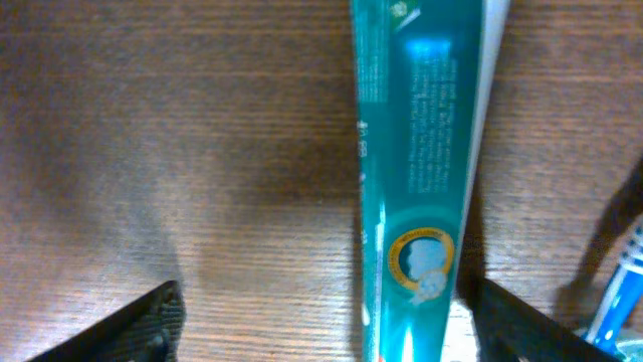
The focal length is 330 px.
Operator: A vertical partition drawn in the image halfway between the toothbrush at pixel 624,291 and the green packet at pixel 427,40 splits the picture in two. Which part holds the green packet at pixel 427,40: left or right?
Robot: left
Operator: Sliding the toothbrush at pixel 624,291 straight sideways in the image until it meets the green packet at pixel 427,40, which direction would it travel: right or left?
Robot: left
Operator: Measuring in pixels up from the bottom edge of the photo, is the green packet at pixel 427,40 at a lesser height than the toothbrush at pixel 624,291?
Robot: no
